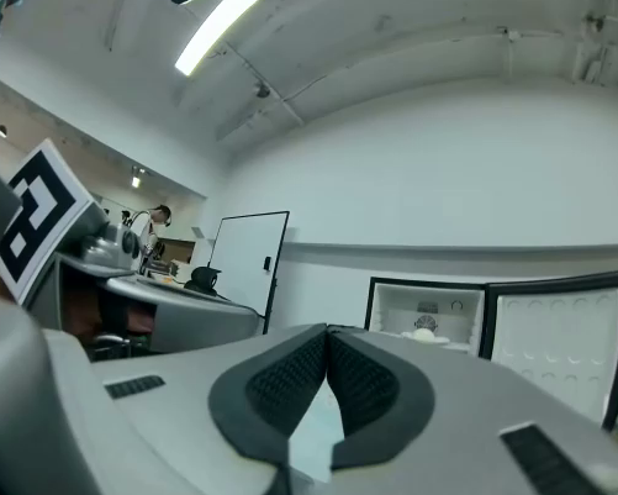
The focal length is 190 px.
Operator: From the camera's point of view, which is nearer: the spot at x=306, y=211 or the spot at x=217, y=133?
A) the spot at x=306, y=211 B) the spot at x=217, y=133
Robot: A
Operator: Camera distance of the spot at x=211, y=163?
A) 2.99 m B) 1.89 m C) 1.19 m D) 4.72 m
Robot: A
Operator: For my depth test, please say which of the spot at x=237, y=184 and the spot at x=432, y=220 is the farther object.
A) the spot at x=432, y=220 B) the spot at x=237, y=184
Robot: B
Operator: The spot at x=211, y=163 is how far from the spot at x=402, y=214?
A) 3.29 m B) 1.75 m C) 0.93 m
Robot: A
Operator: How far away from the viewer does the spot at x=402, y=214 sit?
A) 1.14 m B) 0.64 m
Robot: A
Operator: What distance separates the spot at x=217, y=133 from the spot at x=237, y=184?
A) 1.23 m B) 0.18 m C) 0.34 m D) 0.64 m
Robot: A
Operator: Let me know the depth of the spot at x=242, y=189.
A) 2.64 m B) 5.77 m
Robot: A
